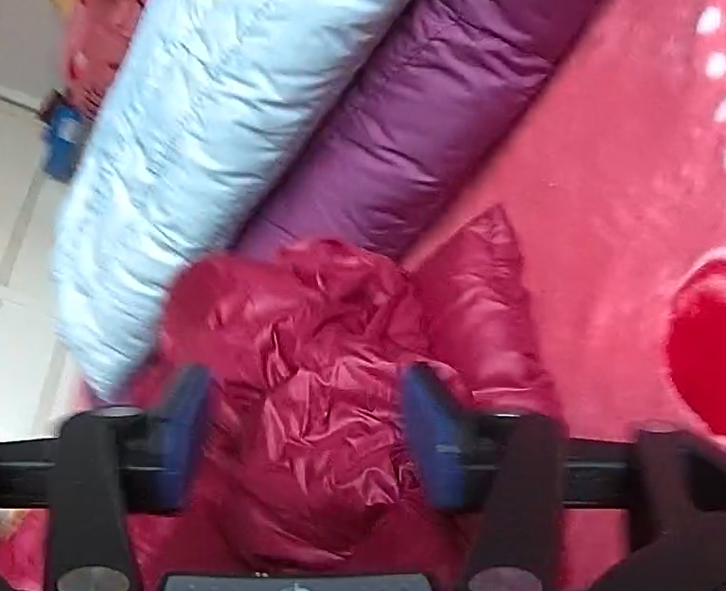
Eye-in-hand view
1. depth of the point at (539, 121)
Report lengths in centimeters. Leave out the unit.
27.1
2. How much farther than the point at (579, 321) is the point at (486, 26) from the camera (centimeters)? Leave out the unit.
3.9
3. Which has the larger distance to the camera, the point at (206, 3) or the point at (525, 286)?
point at (206, 3)
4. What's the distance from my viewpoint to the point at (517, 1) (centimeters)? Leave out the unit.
24.8
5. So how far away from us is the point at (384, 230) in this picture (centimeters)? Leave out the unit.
31.9
